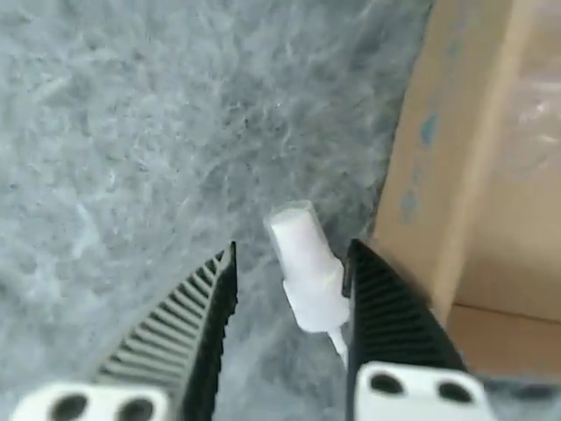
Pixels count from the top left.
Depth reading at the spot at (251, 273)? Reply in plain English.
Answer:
Seen from the camera, the spot at (251, 273) lies at a depth of 144 mm.
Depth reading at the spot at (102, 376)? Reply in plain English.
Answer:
Seen from the camera, the spot at (102, 376) lies at a depth of 80 mm.
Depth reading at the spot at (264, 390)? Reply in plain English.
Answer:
Seen from the camera, the spot at (264, 390) lies at a depth of 152 mm.
